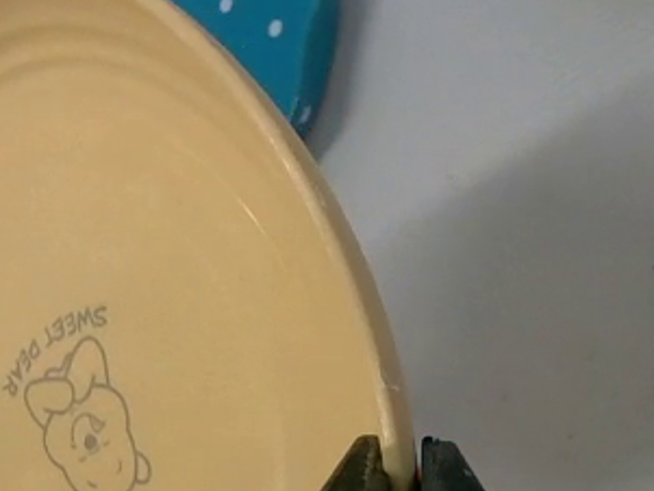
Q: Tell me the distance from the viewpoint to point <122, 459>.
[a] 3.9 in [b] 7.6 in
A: [b]
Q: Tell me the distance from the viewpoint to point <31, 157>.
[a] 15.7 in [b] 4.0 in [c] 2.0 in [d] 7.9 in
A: [d]
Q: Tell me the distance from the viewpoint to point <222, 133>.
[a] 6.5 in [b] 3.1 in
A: [a]
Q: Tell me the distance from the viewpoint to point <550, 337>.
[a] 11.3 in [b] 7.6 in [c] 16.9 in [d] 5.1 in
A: [a]
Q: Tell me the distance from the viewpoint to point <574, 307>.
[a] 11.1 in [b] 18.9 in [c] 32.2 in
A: [a]
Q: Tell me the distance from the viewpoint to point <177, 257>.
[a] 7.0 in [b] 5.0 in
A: [a]
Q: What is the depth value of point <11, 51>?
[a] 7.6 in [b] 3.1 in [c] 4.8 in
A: [a]
